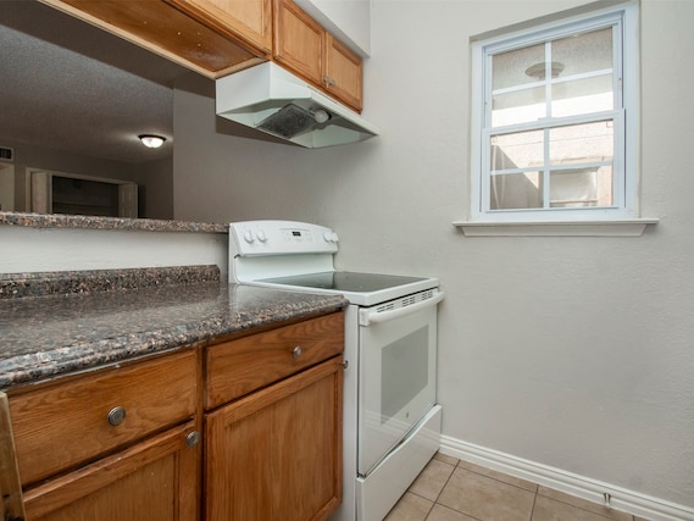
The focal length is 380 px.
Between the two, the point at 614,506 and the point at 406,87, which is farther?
the point at 406,87

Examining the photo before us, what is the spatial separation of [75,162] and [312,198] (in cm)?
448

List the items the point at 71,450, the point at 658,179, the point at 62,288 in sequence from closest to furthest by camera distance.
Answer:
the point at 71,450 → the point at 62,288 → the point at 658,179

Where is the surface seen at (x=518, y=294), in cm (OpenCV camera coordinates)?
(74, 15, 168)

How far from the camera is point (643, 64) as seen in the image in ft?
4.78

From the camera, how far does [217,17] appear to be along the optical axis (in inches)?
50.4

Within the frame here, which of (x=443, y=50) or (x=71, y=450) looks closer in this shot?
(x=71, y=450)

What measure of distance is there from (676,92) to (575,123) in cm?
31

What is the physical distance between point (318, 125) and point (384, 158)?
0.38 meters

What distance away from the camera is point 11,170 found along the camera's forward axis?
4.32 metres

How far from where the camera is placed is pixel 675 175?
1.41 m

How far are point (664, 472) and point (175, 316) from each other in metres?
1.80

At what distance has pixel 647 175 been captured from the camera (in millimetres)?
1453

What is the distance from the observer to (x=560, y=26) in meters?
1.63

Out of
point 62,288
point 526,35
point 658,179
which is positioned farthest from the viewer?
point 526,35

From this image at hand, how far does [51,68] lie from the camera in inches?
108

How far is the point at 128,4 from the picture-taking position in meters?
1.19

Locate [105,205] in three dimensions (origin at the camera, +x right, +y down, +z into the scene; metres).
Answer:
(-3.52, -0.80, 5.42)

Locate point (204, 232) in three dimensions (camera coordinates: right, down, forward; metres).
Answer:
(-0.61, -0.12, 1.59)

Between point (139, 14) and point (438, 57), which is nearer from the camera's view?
point (139, 14)

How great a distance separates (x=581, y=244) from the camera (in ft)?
5.11

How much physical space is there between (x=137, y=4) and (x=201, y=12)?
7.7 inches

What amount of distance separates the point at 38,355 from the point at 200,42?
4.20 ft
